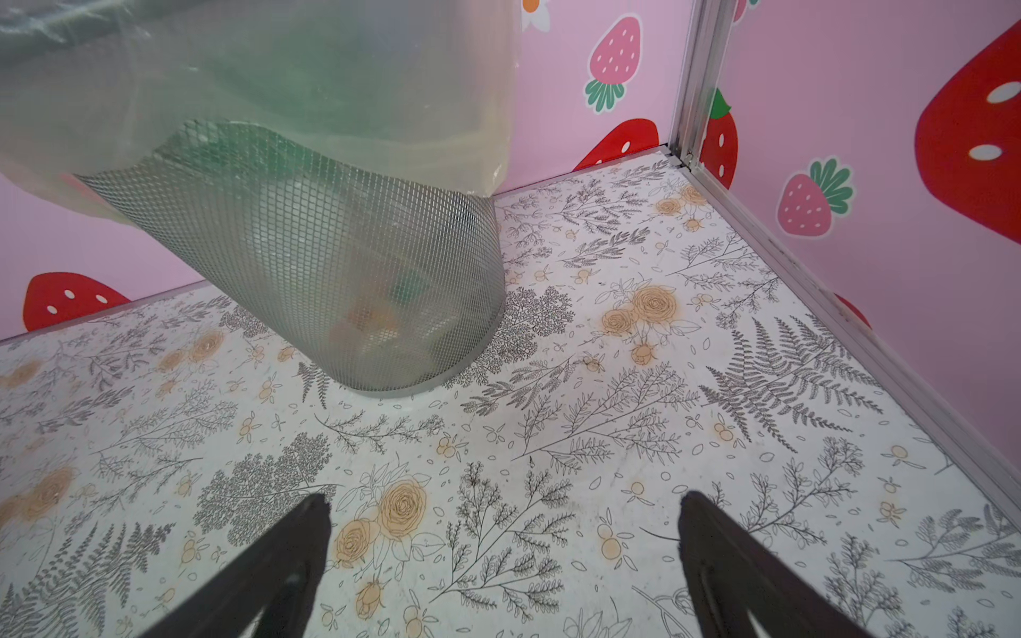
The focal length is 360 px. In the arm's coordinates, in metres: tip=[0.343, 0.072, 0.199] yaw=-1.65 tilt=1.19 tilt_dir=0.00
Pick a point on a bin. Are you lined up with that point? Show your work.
Bin: at (331, 265)
Going straight down, the gripper lands at: (553, 590)
Offset right in the image ≈ -0.100 m
Offset up in the image ≈ 0.128 m
Image right, in the arm's axes = (cos(yaw), sin(yaw)) = (cos(-1.65), sin(-1.65)) = (-0.079, -0.997)
Image up, in the arm's axes = (-sin(yaw), cos(yaw)) = (0.997, -0.079)
Move = offset right × image right + offset up × image up = -0.100 × (-0.079, -0.997) + 0.128 × (0.997, -0.079) = (0.136, 0.090) m
Goal = tip + move = (0.343, 0.072) + (0.136, 0.090) = (0.479, 0.162) m
Distance to move = √(0.136² + 0.090²) = 0.163 m
Lined up (within 0.02 m)? 0.163 ≥ 0.02, so no
